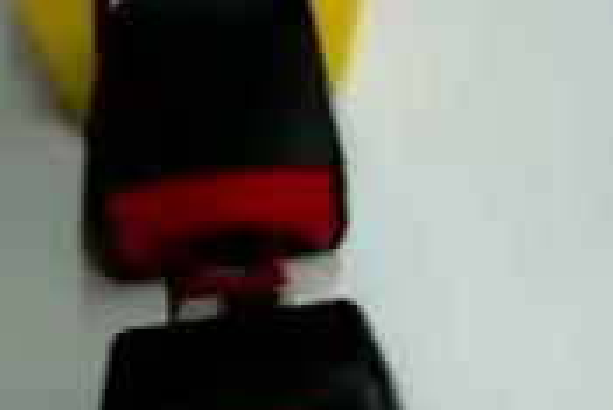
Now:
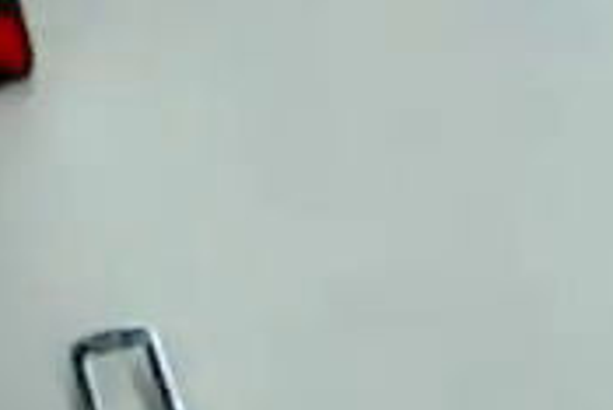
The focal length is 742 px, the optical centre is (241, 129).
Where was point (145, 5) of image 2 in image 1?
[494, 123]
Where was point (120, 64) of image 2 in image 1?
[448, 256]
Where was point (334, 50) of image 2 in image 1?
out of view
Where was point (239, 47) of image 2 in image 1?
out of view
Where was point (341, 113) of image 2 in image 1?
out of view
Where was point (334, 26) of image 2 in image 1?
out of view
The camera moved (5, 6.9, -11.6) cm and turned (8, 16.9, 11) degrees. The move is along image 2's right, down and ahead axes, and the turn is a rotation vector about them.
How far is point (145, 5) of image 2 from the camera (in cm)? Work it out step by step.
Match in image 1: (494, 123)
Lens distortion: too large to triangulate
Estimated depth ≈ 30.4 cm
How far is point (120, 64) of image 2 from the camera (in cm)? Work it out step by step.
Match in image 1: (448, 256)
Lens distortion: too large to triangulate
Estimated depth ≈ 27.3 cm
